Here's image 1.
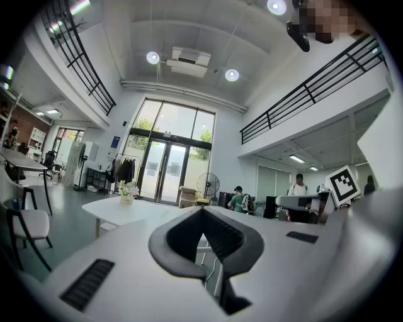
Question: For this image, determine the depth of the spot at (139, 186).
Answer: About 3.05m.

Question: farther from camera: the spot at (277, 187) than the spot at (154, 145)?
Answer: yes

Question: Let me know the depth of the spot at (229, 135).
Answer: The camera is 4.03m from the spot at (229, 135).

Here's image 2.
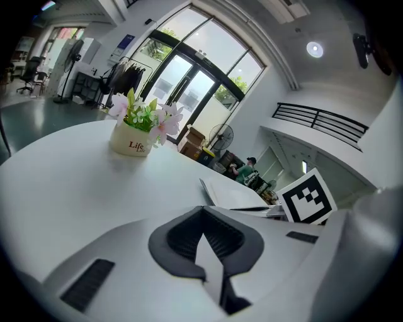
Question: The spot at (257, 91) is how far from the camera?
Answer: Around 2.48m.

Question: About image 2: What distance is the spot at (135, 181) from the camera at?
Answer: 0.18m, roughly.

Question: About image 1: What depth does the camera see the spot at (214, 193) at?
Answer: Its depth is about 3.24m.

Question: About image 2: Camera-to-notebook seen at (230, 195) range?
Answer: Somewhere near 0.43m.

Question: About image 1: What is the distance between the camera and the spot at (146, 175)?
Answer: I'd say 3.22m.

